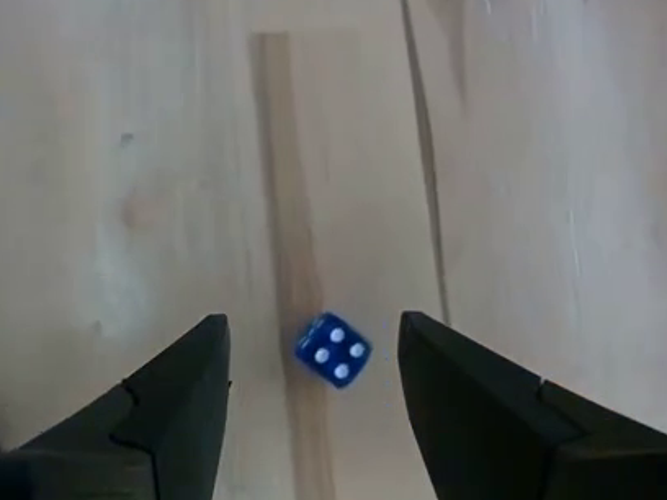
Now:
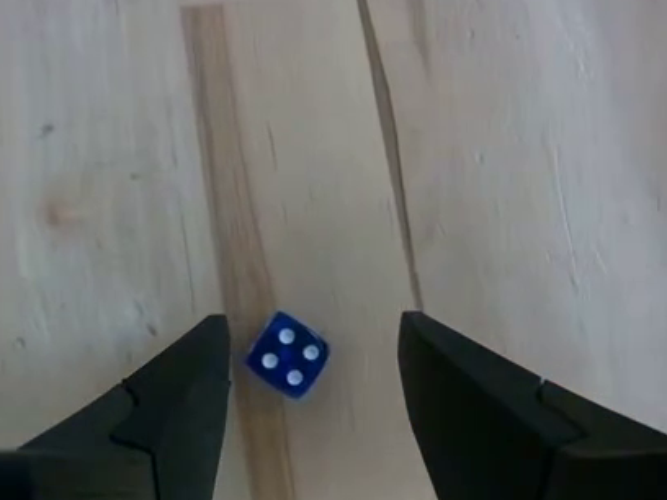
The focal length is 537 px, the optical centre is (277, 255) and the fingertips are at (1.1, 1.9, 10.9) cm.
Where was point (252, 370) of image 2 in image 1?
[304, 362]
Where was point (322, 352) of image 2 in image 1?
[366, 350]
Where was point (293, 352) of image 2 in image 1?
[340, 349]
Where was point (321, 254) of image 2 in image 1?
[364, 263]
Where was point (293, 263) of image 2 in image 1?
[341, 270]
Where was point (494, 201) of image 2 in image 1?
[514, 223]
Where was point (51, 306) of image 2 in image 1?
[125, 296]
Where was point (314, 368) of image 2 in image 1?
[358, 364]
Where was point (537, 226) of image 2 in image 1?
[549, 246]
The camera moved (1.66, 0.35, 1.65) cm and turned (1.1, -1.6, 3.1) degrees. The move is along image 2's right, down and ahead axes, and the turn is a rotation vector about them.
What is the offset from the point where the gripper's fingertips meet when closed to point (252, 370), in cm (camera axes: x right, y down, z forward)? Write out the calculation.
Same point in image 1: (304, 362)
Lens distortion: small
With the camera's turn undone = (304, 362) rotated by (-1.1, 1.6, -3.1) degrees = (325, 371)
Shift in x = 325 − 252 = 73 px
Pixels from centre = 325 − 277 = 48 px
Depth = (focal length × move right − pixels from centre × move ahead) ÷ shift = (537 × 1.66 − 48 × 1.65) ÷ 73 = (891.42 − 79.2) ÷ 73 = 812.22 ÷ 73 = 11.1 cm
Right of the camera = (x − centre x) × depth ÷ focal length = (252 − 277) × 11.1 ÷ 537 = -0.5 cm
Down from the camera = (y − centre y) × depth ÷ focal length = (370 − 255) × 11.1 ÷ 537 = 2.4 cm
Offset = (right, down, depth) − fingertips = (-0.5, 2.4, 11.1) − (1.1, 1.9, 10.9) = (-1.6, 0.5, 0.2) cm
Between the fingers? yes
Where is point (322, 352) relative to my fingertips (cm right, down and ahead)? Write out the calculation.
Same point in image 1: (366, 350)
Lens distortion: small
With the camera's turn undone = (366, 350) rotated by (-1.1, 1.6, -3.1) degrees = (387, 356)
Shift in x = 387 − 322 = 65 px
Pixels from centre = 387 − 277 = 110 px
Depth = (focal length × move right − pixels from centre × move ahead) ÷ shift = (537 × 1.66 − 110 × 1.65) ÷ 65 = (891.42 − 181.5) ÷ 65 = 709.92 ÷ 65 = 10.9 cm
Right of the camera = (x − centre x) × depth ÷ focal length = (322 − 277) × 10.9 ÷ 537 = 0.9 cm
Down from the camera = (y − centre y) × depth ÷ focal length = (352 − 255) × 10.9 ÷ 537 = 2.0 cm
Offset = (right, down, depth) − fingertips = (0.9, 2.0, 10.9) − (1.1, 1.9, 10.9) = (-0.2, 0.1, 0.0) cm
Between the fingers? yes
